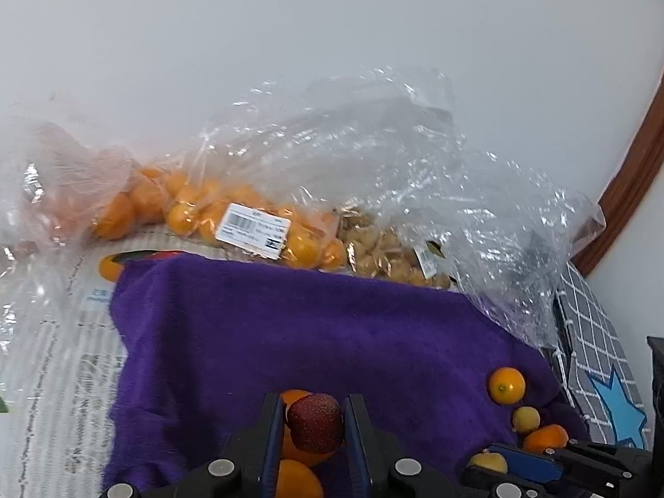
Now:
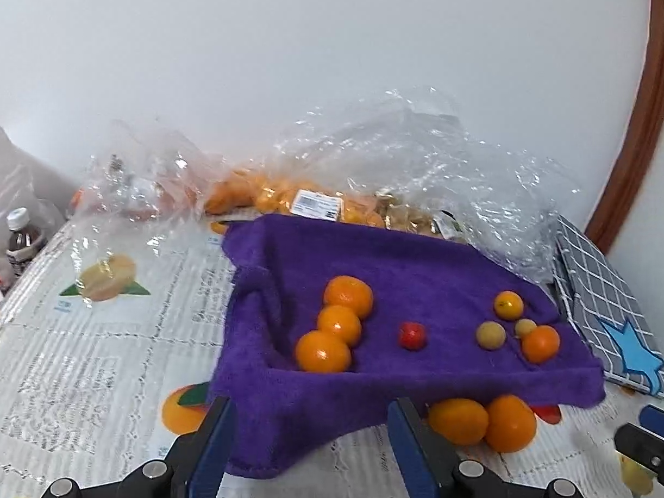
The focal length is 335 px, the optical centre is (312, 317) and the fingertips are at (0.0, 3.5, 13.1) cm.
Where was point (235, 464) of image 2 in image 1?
out of view
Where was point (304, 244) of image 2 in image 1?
[232, 307]
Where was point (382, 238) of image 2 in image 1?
[348, 292]
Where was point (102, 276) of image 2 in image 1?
out of view
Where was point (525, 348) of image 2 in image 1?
[525, 449]
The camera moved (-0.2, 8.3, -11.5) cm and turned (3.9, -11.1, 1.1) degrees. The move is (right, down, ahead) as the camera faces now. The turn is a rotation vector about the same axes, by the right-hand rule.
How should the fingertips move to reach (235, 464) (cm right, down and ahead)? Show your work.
Match in image 1: out of view, so can't triangulate
Depth: about 16.1 cm
Right of the camera: about -4.1 cm
Down from the camera: about 7.7 cm
Offset = (right, down, depth) - fingertips = (-4.1, 7.7, 16.1) - (0.0, 3.5, 13.1) = (-4.1, 4.2, 3.0) cm
Would closing now pinch that exact spot? no
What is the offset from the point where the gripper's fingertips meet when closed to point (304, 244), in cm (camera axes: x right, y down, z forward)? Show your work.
Match in image 1: (232, 307)
Lens distortion: small
With the camera's turn undone = (232, 307) rotated by (-3.9, 11.1, -1.1) degrees = (298, 331)
Parallax in y = 331 - 244 = 87 px
Pixels from centre = 331 - 317 = 14 px
Depth = (focal length * move down - pixels from centre * move ahead) / parallax = (335 * 8.3 - 14 * (-11.5)) / 87 = (2780.5 - (-161)) / 87 = 2941.5 / 87 = 33.8 cm
Right of the camera: about -0.9 cm
Down from the camera: about -7.5 cm
Offset = (right, down, depth) - fingertips = (-0.9, -7.5, 33.8) - (0.0, 3.5, 13.1) = (-0.9, -11.0, 20.7) cm
Would closing now pinch that exact spot? no
